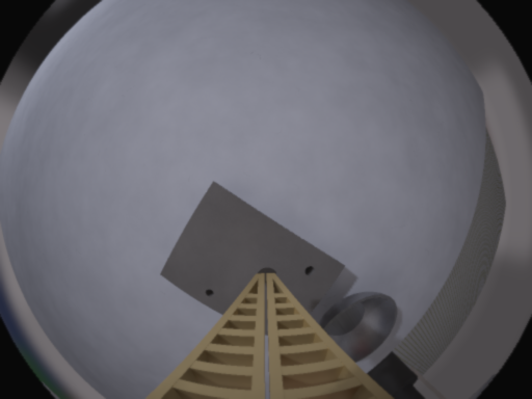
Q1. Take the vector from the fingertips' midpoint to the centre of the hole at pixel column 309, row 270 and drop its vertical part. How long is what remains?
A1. 1.5 in

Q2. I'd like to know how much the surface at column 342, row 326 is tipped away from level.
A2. 0 deg

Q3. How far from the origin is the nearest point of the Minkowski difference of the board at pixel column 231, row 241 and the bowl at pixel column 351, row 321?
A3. 0.5 in

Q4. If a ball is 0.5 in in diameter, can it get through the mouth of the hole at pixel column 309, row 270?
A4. no

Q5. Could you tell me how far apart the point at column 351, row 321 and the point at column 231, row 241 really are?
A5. 6.0 in

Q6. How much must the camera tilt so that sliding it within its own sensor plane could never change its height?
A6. 4 deg

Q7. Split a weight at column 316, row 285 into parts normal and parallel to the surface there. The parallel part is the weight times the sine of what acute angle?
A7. 0 deg

